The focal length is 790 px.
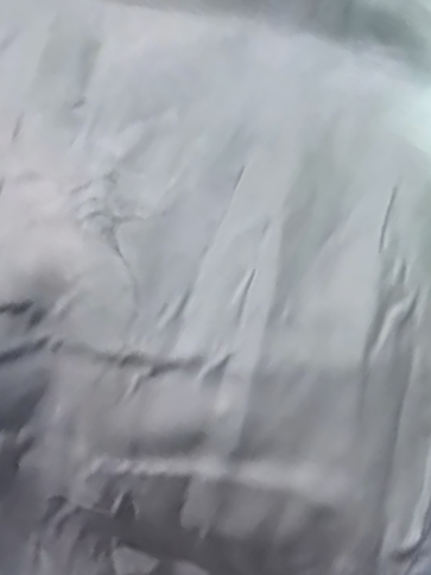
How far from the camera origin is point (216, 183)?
323mm

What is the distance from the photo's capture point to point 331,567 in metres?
0.302

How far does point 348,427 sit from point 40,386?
11.7 cm

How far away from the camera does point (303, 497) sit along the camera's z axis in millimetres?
290

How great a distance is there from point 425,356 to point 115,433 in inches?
4.74

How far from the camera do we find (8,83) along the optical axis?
0.337 metres

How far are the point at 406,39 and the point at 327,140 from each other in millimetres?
72

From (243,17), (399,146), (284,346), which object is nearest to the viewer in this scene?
(284,346)

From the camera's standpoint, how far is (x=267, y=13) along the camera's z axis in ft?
1.206

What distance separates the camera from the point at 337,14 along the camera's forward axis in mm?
356

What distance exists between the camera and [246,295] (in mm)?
300

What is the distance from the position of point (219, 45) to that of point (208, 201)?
0.092 m

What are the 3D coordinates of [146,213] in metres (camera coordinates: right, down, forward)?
(-0.027, -0.030, 0.313)

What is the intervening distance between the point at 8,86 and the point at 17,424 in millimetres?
140

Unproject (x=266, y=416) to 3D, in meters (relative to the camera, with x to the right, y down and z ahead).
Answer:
(0.019, 0.047, 0.289)

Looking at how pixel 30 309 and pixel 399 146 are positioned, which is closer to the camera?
pixel 30 309

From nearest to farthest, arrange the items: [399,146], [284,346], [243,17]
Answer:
[284,346] → [399,146] → [243,17]

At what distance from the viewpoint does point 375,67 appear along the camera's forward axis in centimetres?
35.2

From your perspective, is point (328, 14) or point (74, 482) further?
point (328, 14)

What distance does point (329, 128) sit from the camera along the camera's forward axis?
33.3cm

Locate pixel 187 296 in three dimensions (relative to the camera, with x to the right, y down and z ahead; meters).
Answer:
(-0.011, 0.003, 0.300)

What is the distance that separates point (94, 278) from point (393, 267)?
0.115 meters

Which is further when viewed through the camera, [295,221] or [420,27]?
[420,27]
